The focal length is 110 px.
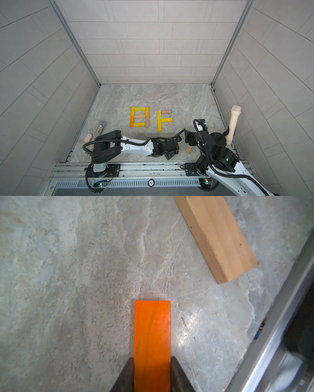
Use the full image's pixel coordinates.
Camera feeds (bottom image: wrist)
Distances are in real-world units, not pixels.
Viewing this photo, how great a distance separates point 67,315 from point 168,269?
100 millimetres

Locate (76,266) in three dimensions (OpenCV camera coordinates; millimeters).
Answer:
(-70, -28, 101)

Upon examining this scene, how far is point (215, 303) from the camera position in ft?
0.341

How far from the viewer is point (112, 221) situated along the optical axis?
104mm

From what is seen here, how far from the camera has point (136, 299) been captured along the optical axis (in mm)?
101

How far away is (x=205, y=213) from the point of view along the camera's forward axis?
9.6cm

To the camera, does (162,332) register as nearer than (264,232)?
Yes

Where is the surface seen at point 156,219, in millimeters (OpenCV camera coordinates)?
(3, -71, 105)

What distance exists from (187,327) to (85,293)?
0.320ft

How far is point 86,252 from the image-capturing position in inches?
4.00

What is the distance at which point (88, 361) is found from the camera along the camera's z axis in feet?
0.317

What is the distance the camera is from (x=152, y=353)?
0.275 feet

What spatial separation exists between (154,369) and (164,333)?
0.086 feet

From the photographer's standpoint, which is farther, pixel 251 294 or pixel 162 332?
pixel 251 294

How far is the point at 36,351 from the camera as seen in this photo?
96mm

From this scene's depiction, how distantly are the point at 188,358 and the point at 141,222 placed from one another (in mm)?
126
